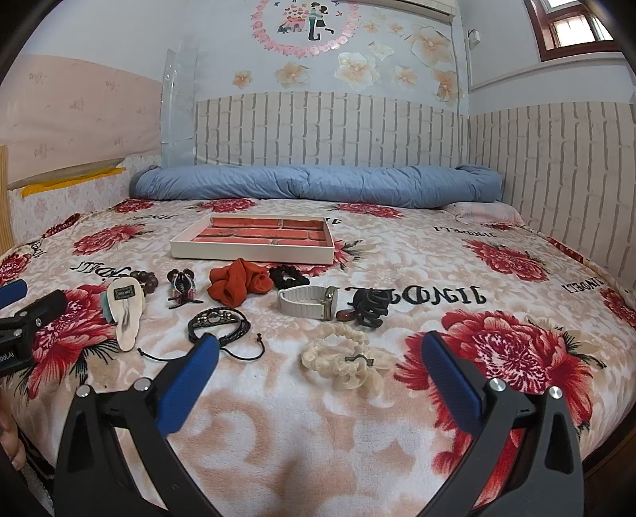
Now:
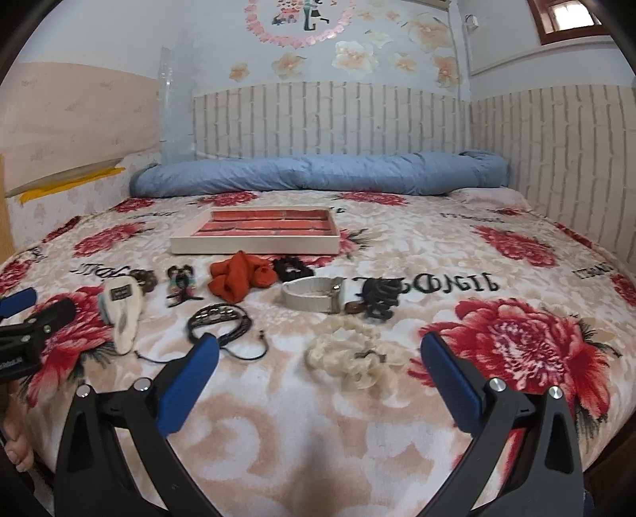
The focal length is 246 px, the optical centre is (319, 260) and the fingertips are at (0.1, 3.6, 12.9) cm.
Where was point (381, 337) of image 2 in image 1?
[370, 343]
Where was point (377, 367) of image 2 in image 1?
[365, 370]
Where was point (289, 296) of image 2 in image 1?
[285, 303]
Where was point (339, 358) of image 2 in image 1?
[330, 361]
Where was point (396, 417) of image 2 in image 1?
[381, 416]
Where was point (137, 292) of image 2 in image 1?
[139, 293]
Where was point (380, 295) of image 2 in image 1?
[370, 305]
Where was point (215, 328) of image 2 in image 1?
[214, 330]
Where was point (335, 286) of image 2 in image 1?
[328, 295]
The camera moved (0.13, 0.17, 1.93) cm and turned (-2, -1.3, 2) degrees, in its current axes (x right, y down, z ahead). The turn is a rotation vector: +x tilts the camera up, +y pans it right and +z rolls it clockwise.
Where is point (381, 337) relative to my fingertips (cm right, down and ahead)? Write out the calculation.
Same point in image 1: (370, 343)
Lens distortion: small
With the camera's turn undone = (370, 343) rotated by (2, 1.3, -2) degrees = (378, 332)
Disparity in y = 332 - 337 = -5 px, too small to triangulate
Depth ≈ 23.5 cm
Right of the camera ≈ 6.3 cm
Down from the camera ≈ 7.8 cm
From the fingertips = (right, down, depth) - fingertips = (6.3, 7.8, 23.5) - (0.1, 3.6, 12.9) = (6.2, 4.2, 10.6) cm
Between the fingers? no
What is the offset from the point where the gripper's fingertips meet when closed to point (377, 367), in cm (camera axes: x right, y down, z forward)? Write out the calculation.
Same point in image 1: (365, 370)
Lens distortion: small
With the camera's turn undone = (365, 370) rotated by (2, 1.3, -2) degrees = (374, 359)
Disparity in y = 359 - 367 = -8 px, too small to triangulate
Depth ≈ 17.4 cm
Right of the camera ≈ 4.6 cm
Down from the camera ≈ 8.2 cm
From the fingertips = (right, down, depth) - fingertips = (4.6, 8.2, 17.4) - (0.1, 3.6, 12.9) = (4.5, 4.6, 4.5) cm
Between the fingers? no
